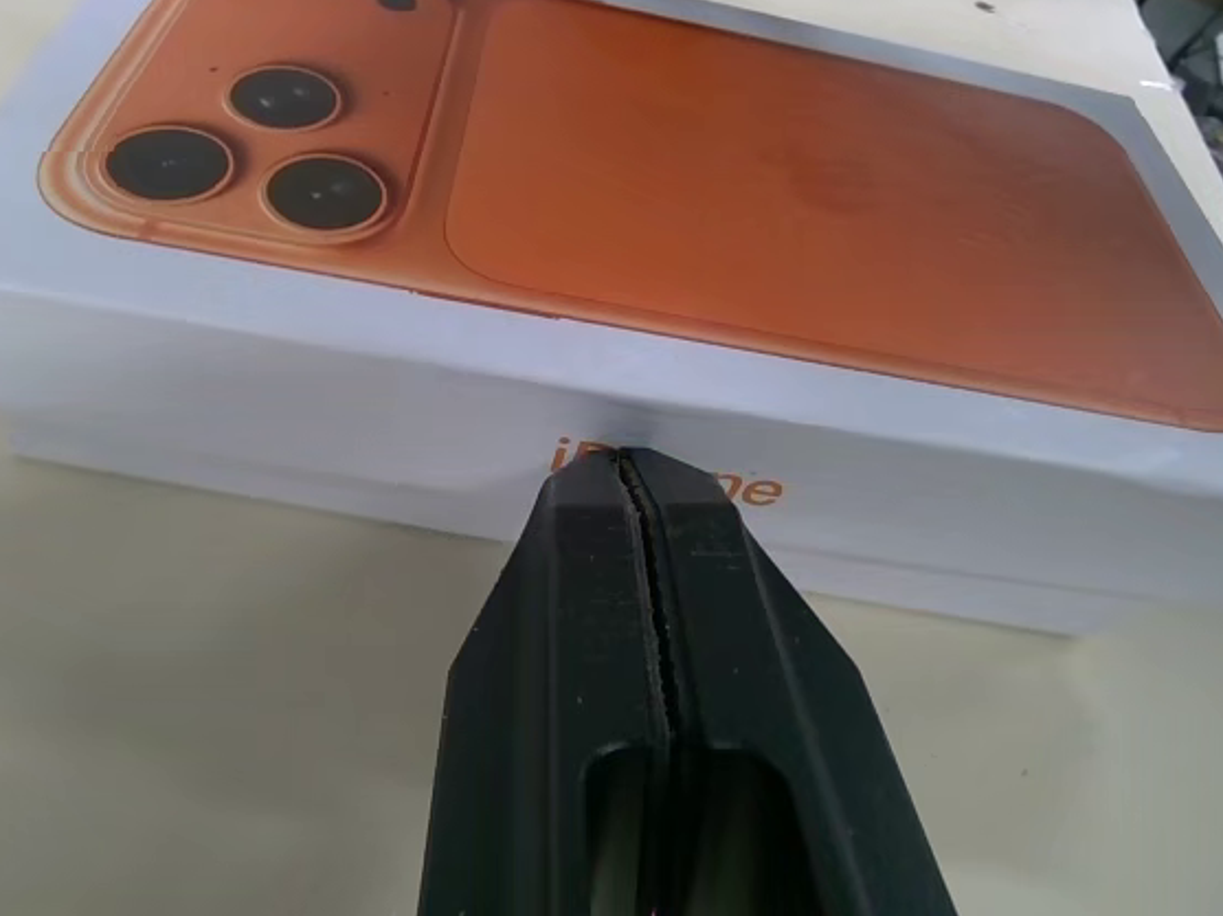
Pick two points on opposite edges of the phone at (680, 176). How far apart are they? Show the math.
Physical size ≈ 15.2 cm
Opposite edges: (104, 68), (1194, 273)
Apparent size = sqrt((1194 - 104)^2 + (273 - 68)^2) = 1109 px
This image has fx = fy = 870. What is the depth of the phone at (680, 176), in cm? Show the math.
Depth = focal length * physical size / apparent size = 870 * 15.2 / 1109 = 11.9 cm
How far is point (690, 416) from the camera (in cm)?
9.1
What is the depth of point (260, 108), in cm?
10.8
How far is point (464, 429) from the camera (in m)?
0.097
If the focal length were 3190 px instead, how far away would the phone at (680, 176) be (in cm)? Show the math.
Depth = focal length * physical size / apparent size = 3190 * 15.2 / 1109 = 43.7 cm
